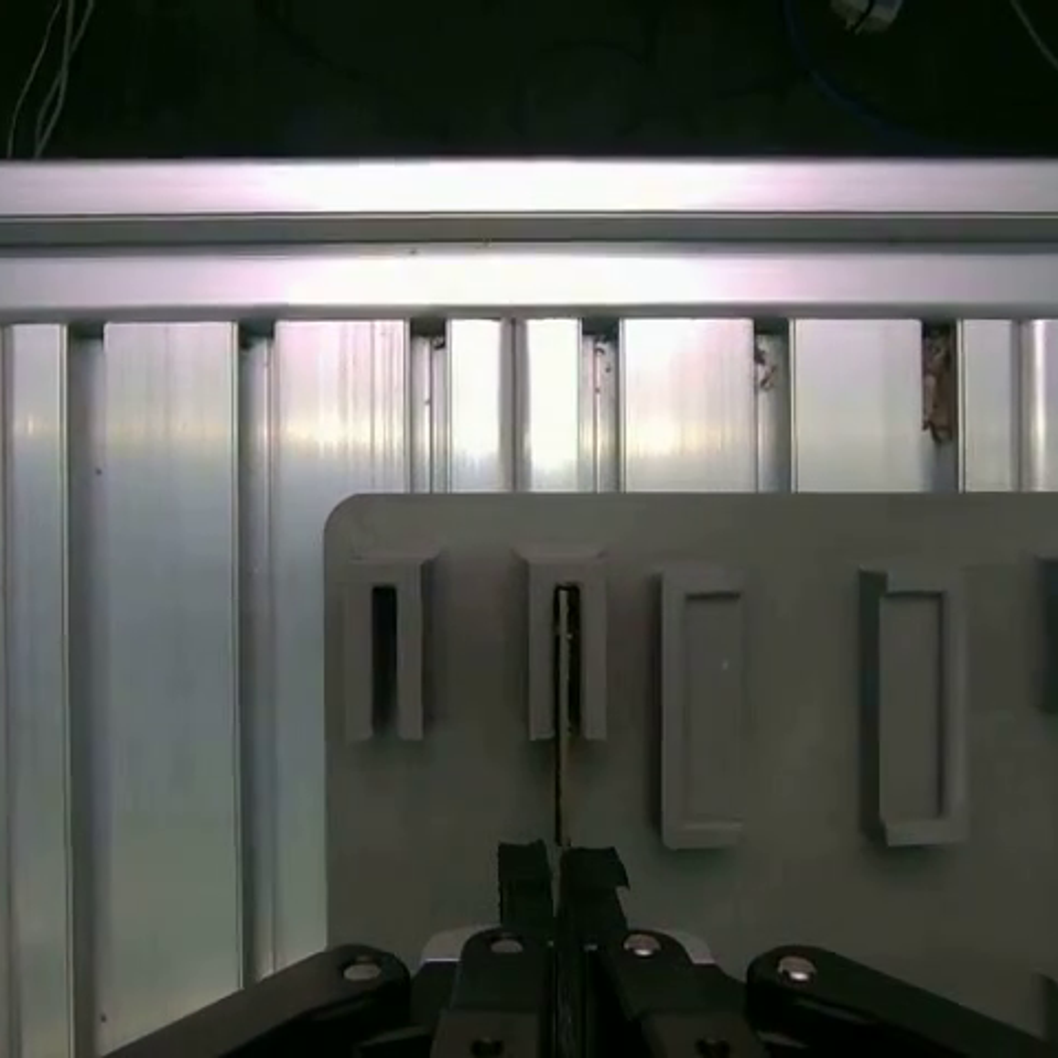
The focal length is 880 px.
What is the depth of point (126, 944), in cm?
20.1
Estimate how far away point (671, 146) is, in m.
1.02
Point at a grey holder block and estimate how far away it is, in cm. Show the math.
Location: (909, 605)
Edge pixels: (910, 567), (917, 844)
Size in the image = √((917 - 910)² + (844 - 567)²) = 277 px
Real size ≈ 5.9 cm
Depth = focal length × real size / size in the image = 880 × 5.9 / 277 = 18.7 cm
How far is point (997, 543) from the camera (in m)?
0.20
